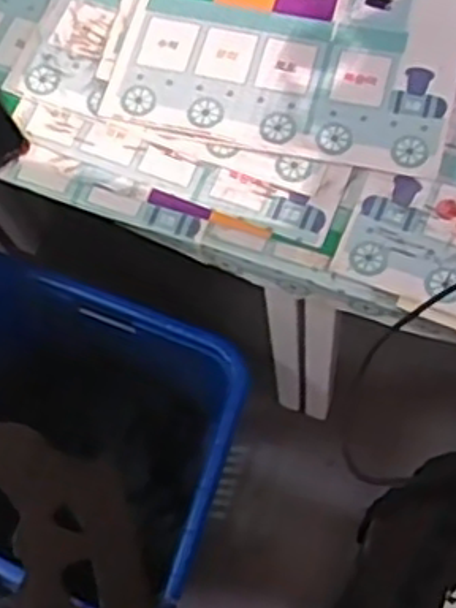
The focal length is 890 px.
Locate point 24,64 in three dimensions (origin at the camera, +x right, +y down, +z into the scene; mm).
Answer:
(-240, -284, 1075)

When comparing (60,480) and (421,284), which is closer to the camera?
(60,480)

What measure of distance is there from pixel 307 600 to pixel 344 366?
0.433 metres

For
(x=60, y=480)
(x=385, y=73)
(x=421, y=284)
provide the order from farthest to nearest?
(x=385, y=73), (x=421, y=284), (x=60, y=480)

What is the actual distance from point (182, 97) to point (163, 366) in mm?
636

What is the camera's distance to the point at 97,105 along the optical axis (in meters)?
1.051

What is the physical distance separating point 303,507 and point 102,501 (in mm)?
1152

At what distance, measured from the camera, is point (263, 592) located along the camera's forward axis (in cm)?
160.4

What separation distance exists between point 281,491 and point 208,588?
0.218m

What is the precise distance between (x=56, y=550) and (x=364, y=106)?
675mm

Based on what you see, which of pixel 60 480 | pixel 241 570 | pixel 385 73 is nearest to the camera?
pixel 60 480

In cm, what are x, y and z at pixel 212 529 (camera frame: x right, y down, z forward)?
(-2.7, 41.6, 162.9)

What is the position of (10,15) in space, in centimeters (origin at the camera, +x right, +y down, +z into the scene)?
(-26.5, -35.2, 111.1)

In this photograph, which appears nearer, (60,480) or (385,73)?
(60,480)

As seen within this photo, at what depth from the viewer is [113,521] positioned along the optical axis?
545 millimetres

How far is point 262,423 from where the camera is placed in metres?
1.689

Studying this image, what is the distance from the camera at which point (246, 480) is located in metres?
1.655

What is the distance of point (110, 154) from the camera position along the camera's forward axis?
102.2cm

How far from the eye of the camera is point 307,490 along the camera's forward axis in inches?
64.93

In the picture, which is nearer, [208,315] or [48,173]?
[48,173]

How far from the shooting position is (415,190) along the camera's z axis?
984 millimetres

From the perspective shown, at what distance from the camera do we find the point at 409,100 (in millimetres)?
1015

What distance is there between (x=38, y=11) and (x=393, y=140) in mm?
464
